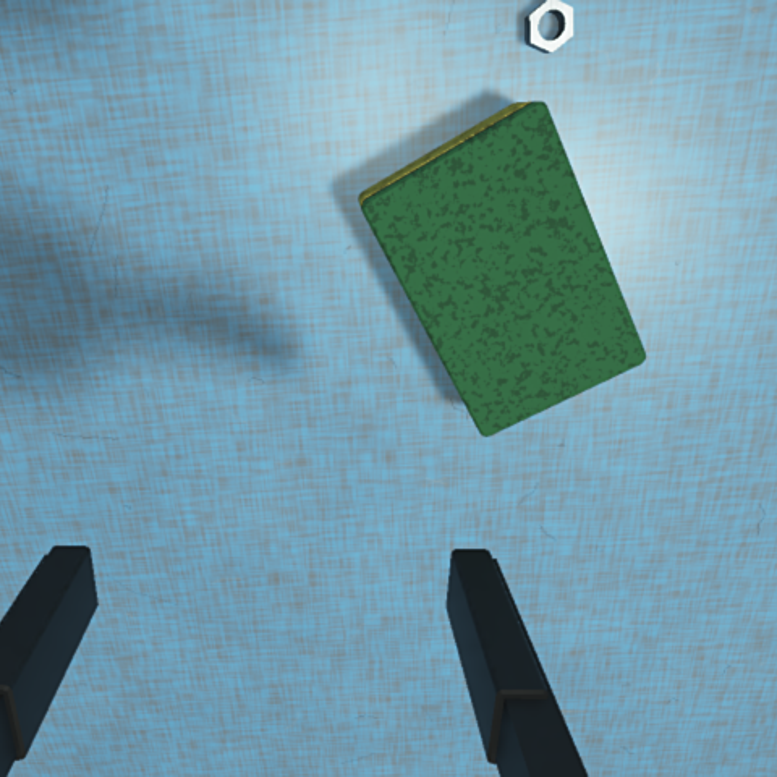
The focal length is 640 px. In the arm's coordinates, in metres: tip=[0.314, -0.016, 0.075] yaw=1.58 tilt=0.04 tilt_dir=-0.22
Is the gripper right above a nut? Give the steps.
Nut: at (564, 26)
Going straight down, the gripper lands at: (294, 379)
Offset right in the picture ≈ 0.084 m
Offset up in the picture ≈ 0.121 m
Picture right, in the arm's axes = (cos(yaw), sin(yaw)) = (cos(1.58), sin(1.58)) = (-0.009, 1.000)
Picture up, in the arm's axes = (-sin(yaw), cos(yaw)) = (-1.000, -0.009)
Move = offset right · picture right + offset up · picture up = 0.084 · (-0.009, 1.000) + 0.121 · (-1.000, -0.009) = (-0.122, 0.083) m
Target = tip + move = (0.314, -0.016) + (-0.122, 0.083) = (0.192, 0.067) m
Length of the move = √((-0.122)² + 0.083²) = 0.148 m
Lined up (within 0.02 m)? 0.148 ≥ 0.02, so no
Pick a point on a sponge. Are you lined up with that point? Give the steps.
Sponge: at (505, 267)
Going straight down, the gripper lands at: (294, 379)
Offset right in the picture ≈ 0.069 m
Offset up in the picture ≈ 0.050 m
Picture right, in the arm's axes = (cos(yaw), sin(yaw)) = (cos(1.58), sin(1.58)) = (-0.009, 1.000)
Picture up, in the arm's axes = (-sin(yaw), cos(yaw)) = (-1.000, -0.009)
Move = offset right · picture right + offset up · picture up = 0.069 · (-0.009, 1.000) + 0.050 · (-1.000, -0.009) = (-0.051, 0.069) m
Target = tip + move = (0.314, -0.016) + (-0.051, 0.069) = (0.263, 0.053) m
Length of the move = √((-0.051)² + 0.069²) = 0.086 m
Lined up (within 0.02 m)? 0.086 ≥ 0.02, so no
